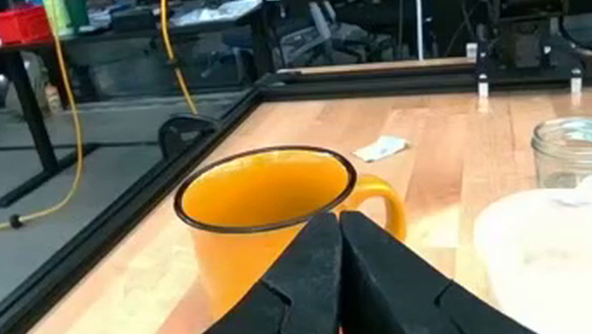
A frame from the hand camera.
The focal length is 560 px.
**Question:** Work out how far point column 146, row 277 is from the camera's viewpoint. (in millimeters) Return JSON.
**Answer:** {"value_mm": 440}

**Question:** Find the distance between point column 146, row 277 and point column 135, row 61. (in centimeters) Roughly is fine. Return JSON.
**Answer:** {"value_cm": 352}

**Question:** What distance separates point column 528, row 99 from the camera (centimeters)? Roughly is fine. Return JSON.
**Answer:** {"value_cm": 68}

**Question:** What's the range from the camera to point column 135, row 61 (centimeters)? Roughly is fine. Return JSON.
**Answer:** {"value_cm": 373}

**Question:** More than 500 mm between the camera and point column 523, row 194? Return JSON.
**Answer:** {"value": false}

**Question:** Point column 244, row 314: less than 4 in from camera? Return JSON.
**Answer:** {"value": true}

